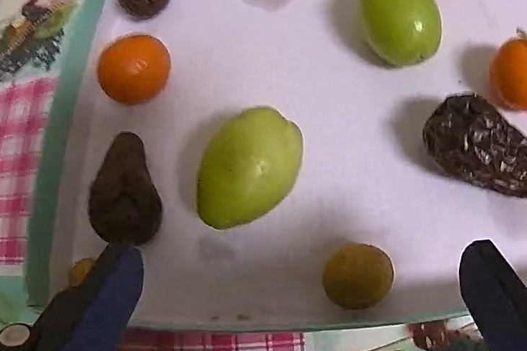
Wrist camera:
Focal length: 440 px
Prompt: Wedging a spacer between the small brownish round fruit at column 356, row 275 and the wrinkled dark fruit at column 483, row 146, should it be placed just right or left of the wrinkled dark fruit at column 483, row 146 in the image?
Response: Left

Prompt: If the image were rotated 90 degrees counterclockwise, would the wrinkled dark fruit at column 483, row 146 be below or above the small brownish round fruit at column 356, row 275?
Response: Above

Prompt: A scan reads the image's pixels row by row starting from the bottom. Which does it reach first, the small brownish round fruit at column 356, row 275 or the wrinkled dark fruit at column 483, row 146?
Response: The small brownish round fruit

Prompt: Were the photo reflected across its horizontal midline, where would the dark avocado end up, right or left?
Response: Left

